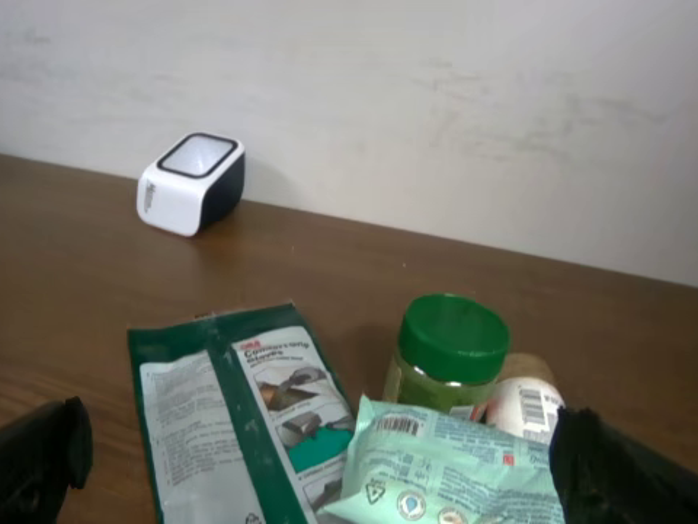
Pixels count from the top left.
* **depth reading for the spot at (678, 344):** 19.1 inches
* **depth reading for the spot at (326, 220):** 24.7 inches
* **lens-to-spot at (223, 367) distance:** 13.1 inches
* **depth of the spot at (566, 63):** 20.6 inches
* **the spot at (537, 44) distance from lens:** 20.4 inches
